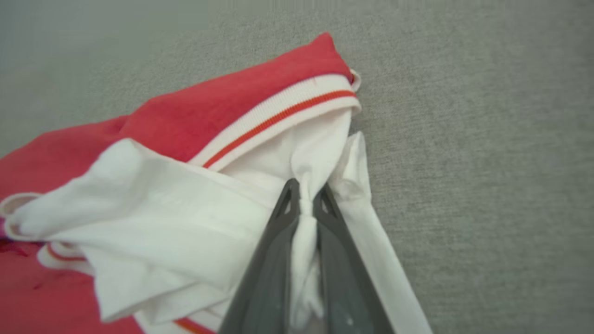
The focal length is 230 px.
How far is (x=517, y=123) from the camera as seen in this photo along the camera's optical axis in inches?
3.66

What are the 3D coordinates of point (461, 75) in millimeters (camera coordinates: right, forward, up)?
(81, 110, 45)

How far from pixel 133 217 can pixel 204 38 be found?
0.546ft

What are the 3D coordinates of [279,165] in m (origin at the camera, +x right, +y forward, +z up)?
(-0.007, 0.099, 0.000)

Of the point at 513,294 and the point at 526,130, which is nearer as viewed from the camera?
the point at 513,294

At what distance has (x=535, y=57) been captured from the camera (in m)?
0.106

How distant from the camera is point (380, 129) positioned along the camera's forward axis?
0.105 meters

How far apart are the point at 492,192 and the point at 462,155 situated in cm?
1.8

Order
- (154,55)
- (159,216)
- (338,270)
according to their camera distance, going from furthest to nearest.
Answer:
(154,55), (159,216), (338,270)

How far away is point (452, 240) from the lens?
79mm

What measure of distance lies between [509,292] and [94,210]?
143 millimetres

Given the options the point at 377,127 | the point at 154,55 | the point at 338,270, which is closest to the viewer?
the point at 338,270

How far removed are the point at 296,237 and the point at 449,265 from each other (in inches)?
2.09

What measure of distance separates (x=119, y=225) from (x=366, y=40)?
0.511 feet

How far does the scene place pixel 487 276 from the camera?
73 mm

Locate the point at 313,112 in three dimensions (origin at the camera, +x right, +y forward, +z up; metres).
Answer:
(0.007, 0.092, 0.021)

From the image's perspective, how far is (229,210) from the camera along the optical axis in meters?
0.085

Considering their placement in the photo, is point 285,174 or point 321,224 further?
point 285,174

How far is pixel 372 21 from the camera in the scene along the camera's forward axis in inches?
5.79

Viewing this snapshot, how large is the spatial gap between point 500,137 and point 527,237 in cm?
4.0

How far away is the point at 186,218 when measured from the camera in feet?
0.270

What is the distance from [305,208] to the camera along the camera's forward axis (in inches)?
3.20
